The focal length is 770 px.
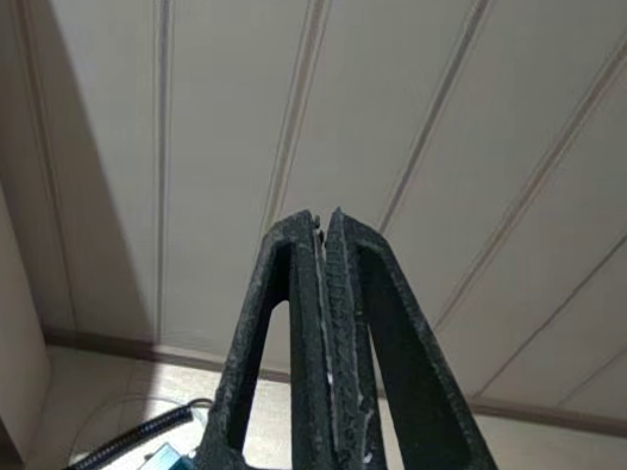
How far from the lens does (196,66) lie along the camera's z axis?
2.203 ft

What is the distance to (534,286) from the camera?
2.830 ft

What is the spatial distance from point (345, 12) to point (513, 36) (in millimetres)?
128

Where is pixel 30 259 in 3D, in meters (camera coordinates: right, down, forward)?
(-0.382, 0.033, 0.992)

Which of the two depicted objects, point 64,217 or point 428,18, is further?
point 64,217

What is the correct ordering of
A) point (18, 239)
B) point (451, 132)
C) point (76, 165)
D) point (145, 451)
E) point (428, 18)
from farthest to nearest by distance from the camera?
point (145, 451) → point (18, 239) → point (76, 165) → point (451, 132) → point (428, 18)

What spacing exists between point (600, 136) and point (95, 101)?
18.04 inches

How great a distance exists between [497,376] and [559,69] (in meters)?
0.564

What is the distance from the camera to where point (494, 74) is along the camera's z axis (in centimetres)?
62.5

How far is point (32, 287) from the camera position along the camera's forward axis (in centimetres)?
105.5

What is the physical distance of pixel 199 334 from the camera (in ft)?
3.671

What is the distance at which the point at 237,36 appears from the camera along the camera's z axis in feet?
2.087

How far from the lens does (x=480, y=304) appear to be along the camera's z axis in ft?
2.992

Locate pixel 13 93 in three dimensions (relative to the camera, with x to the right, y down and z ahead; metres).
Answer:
(-0.294, -0.138, 0.727)

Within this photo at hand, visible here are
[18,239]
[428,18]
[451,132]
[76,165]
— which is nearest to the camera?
[428,18]

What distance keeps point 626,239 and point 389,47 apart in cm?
32.3

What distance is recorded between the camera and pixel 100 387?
115.5cm

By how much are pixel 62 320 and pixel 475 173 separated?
2.287ft

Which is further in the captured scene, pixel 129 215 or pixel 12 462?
pixel 12 462

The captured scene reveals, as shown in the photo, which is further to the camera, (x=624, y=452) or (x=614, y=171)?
(x=624, y=452)

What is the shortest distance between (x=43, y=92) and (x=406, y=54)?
350 mm

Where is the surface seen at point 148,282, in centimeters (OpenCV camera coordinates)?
(-22.4, 6.4, 100.3)

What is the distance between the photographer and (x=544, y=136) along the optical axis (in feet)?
2.207
